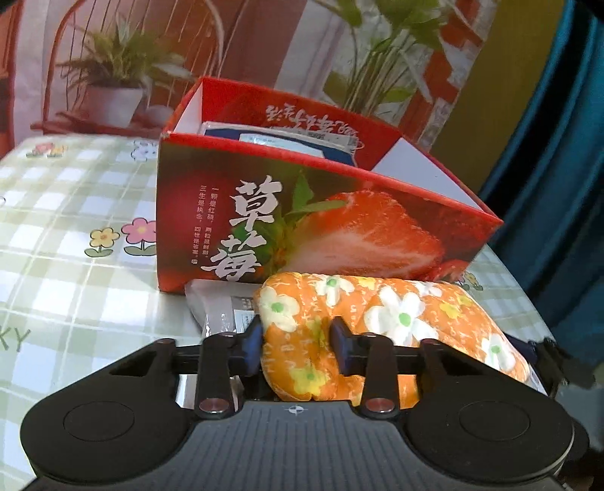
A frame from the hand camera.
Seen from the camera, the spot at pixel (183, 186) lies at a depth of 0.146 metres.
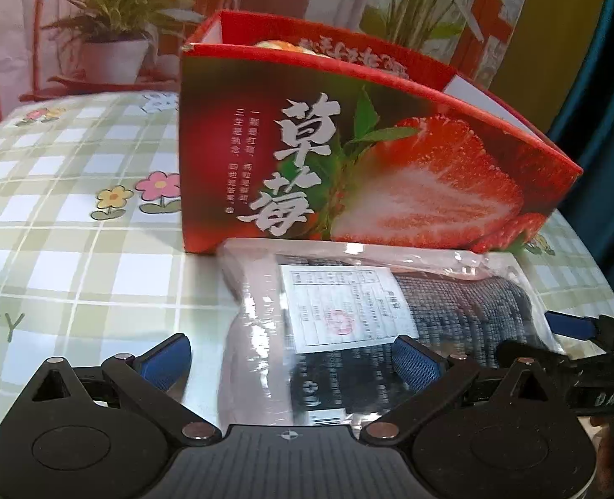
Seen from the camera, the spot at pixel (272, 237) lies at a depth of 0.189 metres.
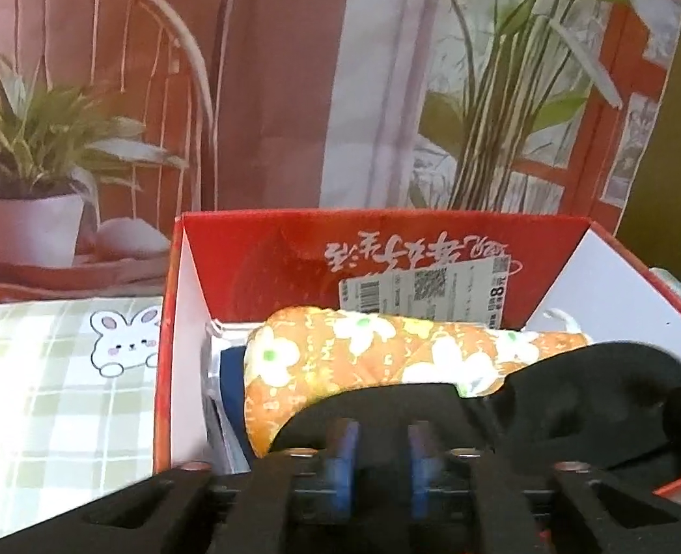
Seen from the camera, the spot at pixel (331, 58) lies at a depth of 0.433 metres.
